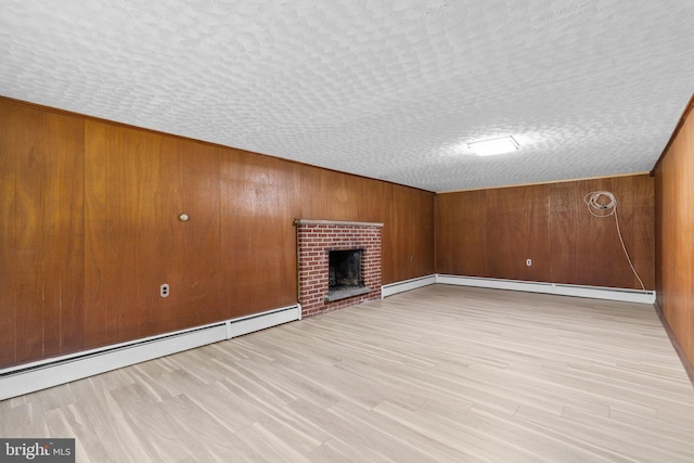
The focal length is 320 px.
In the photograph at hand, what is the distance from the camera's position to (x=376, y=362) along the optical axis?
9.27 ft

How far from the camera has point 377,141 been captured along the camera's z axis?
11.1 feet

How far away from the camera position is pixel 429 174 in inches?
203

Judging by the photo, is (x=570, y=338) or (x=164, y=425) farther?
(x=570, y=338)

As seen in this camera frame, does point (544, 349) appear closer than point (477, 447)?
No

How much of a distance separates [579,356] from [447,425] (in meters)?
1.84

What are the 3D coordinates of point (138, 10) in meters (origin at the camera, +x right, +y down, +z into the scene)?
(-0.89, -0.94, 1.37)

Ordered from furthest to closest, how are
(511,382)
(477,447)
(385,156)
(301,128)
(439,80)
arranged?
(385,156)
(301,128)
(511,382)
(439,80)
(477,447)

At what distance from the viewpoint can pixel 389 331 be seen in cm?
373

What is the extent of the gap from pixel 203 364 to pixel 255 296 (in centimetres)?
107

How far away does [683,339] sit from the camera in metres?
2.78

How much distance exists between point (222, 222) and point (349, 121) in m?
1.78

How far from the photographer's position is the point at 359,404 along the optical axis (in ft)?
6.98

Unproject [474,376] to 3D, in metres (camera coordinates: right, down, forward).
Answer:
(1.00, 1.15, 2.53)

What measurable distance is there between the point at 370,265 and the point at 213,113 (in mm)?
3497

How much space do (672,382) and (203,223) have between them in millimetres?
4208

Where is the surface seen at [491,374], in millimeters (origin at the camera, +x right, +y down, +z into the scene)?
(1158, 1145, 2562)

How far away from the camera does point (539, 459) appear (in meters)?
1.59

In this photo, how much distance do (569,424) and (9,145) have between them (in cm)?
411

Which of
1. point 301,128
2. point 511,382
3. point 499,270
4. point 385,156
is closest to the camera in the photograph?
point 511,382

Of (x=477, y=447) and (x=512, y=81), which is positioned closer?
(x=477, y=447)

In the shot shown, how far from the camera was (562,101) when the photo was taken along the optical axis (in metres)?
2.32

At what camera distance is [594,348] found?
3.10 metres
